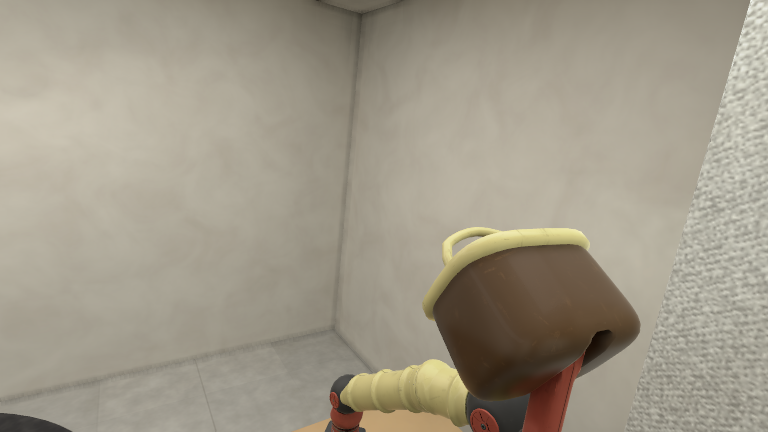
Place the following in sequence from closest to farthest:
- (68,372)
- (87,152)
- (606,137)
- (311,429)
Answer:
(311,429), (606,137), (87,152), (68,372)

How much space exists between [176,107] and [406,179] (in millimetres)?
1600

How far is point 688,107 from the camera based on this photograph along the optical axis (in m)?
1.36

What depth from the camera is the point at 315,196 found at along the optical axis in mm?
3294

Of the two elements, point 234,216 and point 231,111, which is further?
point 234,216

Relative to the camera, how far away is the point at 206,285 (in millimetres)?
2981

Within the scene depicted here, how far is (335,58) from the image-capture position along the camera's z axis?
3.09 m

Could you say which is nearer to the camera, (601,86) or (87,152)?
(601,86)

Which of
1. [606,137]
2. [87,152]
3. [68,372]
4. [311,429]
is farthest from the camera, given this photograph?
[68,372]

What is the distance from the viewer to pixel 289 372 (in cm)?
304.1

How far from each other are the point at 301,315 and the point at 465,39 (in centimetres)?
259.0

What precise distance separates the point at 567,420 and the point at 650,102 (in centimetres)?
139.9

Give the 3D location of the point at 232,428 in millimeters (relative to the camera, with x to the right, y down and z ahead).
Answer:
(-949, 1332, 2451)

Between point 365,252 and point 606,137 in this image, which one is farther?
point 365,252

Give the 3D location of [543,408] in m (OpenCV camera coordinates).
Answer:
(0.142, 0.171, 0.348)

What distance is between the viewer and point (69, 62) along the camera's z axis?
7.344 feet

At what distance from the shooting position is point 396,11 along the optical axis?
2.74 metres

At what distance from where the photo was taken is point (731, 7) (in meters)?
1.25

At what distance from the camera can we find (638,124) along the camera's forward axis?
58.65 inches

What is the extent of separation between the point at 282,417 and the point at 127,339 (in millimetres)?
1249

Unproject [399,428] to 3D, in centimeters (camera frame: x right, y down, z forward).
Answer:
(6.1, 83.3, 153.4)

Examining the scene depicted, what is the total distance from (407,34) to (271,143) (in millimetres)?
1265

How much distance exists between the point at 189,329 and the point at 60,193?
4.181 ft
